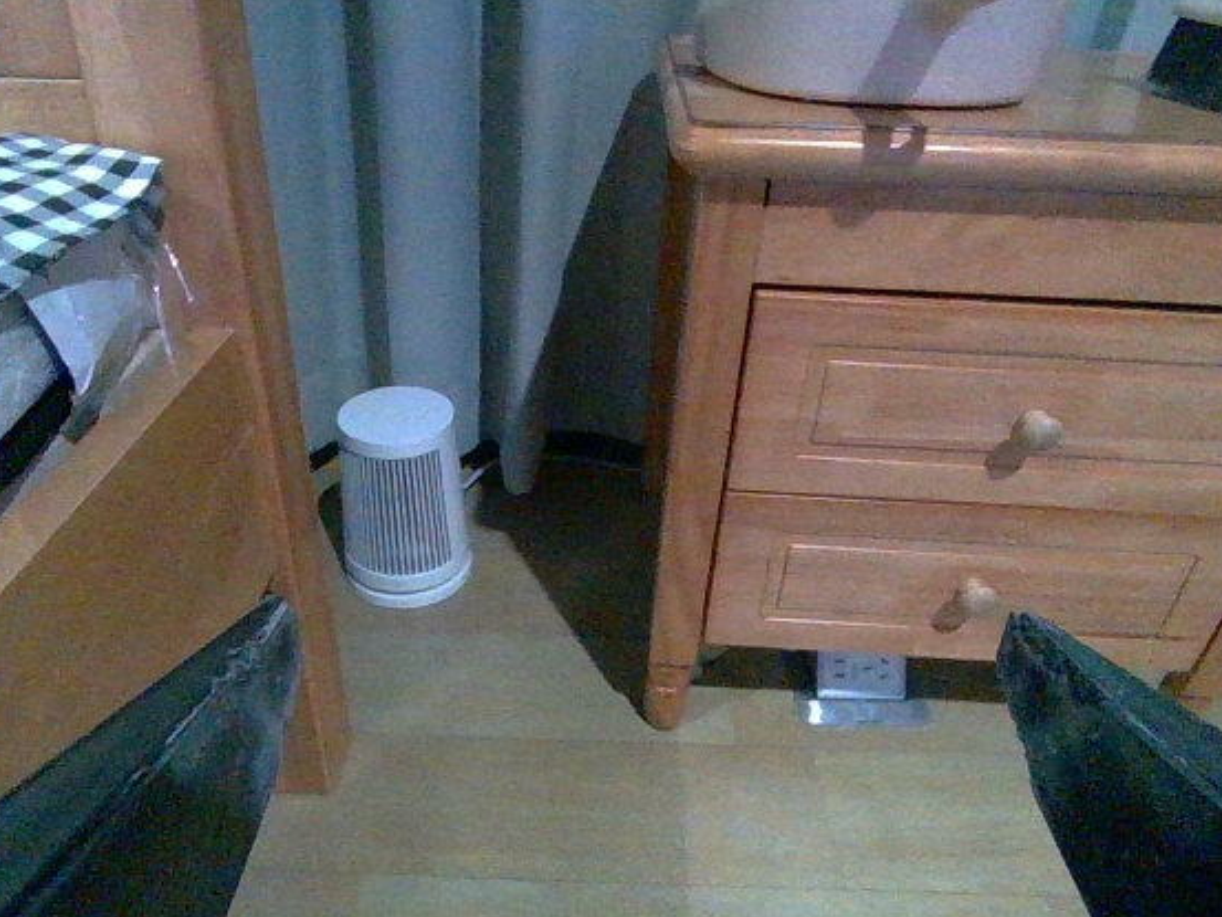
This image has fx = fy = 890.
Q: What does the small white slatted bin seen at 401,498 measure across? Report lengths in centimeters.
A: 12.0cm
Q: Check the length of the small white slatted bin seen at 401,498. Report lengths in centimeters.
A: 22.6cm
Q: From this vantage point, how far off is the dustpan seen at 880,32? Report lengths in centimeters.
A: 50.6cm
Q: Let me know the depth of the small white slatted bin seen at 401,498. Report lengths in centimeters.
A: 84.6cm
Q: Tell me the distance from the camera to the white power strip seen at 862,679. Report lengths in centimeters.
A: 79.5cm
